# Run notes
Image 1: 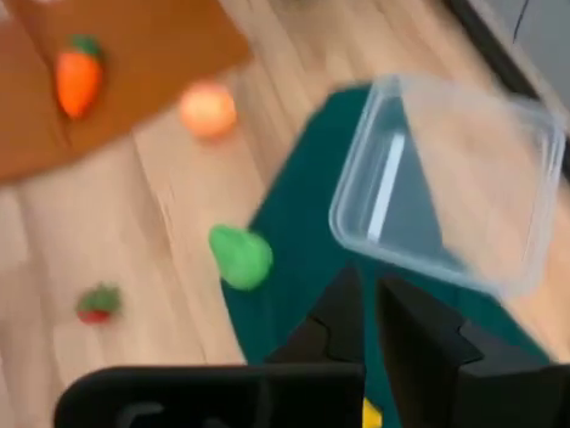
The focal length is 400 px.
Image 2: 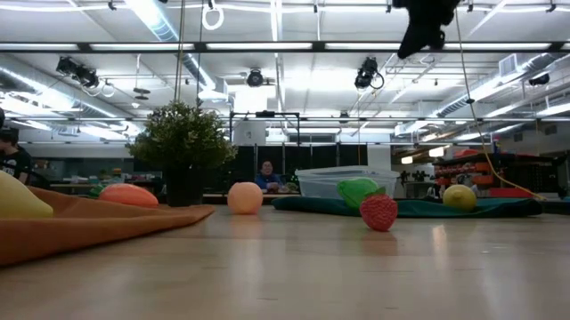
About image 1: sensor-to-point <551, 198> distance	30.2 cm
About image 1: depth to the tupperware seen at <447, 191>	38.1 cm
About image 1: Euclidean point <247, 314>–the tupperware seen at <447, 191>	22.8 cm
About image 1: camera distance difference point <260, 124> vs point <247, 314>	6.9 cm
